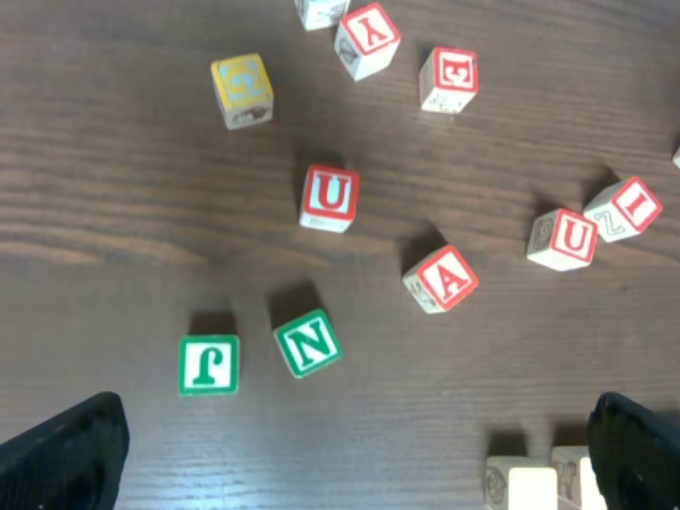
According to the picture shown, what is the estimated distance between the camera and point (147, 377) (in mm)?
277

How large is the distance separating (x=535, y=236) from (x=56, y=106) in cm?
32.0

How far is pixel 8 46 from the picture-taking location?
297 mm

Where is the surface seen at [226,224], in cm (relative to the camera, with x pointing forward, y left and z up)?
(29.9, 7.1, 1.9)

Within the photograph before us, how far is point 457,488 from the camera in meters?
0.29

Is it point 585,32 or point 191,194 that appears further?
point 585,32

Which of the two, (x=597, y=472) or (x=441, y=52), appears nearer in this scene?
(x=597, y=472)

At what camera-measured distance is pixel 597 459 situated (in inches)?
3.62

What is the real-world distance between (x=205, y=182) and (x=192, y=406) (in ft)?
0.45

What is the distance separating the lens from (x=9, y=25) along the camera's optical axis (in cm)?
29.9

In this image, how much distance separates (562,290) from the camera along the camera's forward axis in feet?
1.08

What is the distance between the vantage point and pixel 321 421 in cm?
28.8

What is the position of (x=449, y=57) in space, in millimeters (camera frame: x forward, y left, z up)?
(310, -72, 130)

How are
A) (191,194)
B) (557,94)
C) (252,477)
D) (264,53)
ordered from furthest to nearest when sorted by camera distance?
(557,94), (264,53), (191,194), (252,477)

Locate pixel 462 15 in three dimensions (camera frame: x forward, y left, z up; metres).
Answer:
(0.354, -0.093, 0.181)

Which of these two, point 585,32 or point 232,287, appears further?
point 585,32

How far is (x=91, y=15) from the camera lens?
30.9 cm

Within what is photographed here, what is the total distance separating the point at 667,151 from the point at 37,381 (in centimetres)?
46.2

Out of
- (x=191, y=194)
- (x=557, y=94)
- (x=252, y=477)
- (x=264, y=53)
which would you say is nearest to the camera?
(x=252, y=477)

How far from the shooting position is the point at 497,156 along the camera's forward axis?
1.109 ft

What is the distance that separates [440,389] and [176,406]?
16.1 cm

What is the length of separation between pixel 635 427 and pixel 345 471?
23.4cm

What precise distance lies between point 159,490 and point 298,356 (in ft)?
0.36
